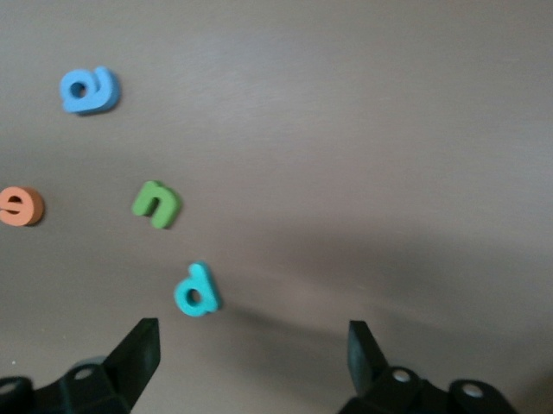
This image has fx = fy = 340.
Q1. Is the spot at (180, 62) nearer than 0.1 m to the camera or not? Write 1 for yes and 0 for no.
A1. 0

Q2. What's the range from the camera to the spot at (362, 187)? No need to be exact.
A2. 0.20 m

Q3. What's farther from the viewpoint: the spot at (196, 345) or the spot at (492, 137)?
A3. the spot at (196, 345)

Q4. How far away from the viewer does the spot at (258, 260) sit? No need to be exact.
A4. 0.21 m

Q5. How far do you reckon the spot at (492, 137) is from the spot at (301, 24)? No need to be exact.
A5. 0.13 m

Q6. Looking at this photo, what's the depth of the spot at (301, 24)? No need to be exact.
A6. 0.19 m

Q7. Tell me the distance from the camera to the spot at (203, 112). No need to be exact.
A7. 0.20 m

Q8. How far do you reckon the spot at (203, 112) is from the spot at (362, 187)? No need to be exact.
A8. 0.11 m

